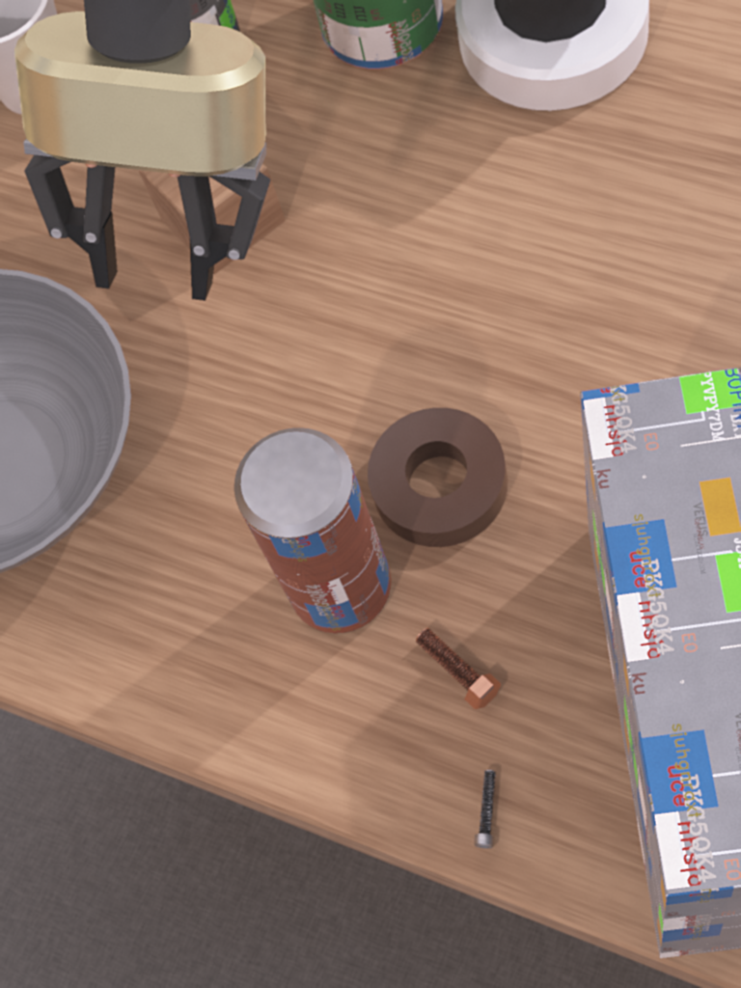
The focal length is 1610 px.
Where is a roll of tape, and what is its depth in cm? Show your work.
Position in the image: (426, 444)
Edges: (416, 411), (460, 543)
Size in the image = sqrt((460 - 416)**2 + (543 - 411)**2) = 139 px
Real size ~ 7.4 cm
Distance from the camera = focal length * real size / size in the image = 1610 * 7.4 / 139 = 85.7 cm
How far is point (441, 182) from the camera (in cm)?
91.7
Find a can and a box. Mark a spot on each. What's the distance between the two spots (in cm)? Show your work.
Can: pixel (314, 529), depth ~ 69.5 cm
Box: pixel (674, 634), depth ~ 63.0 cm
Gap in the image plane ~ 14.9 cm
Depth gap = 69.5 - 63.0 = 6.5 cm
Straight-line distance = sqrt(gap in the image plane**2 + depth gap**2) = sqrt(14.9**2 + 6.5**2) = 16.3 cm
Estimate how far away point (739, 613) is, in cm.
63.0
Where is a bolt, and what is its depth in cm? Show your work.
Position in the image: (486, 812)
Edges: (483, 847), (491, 770)
Size in the image = sqrt((491 - 483)**2 + (847 - 770)**2) = 77 px
Real size ~ 3.7 cm
Distance from the camera = focal length * real size / size in the image = 1610 * 3.7 / 77 = 77.4 cm
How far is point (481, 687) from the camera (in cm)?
77.5
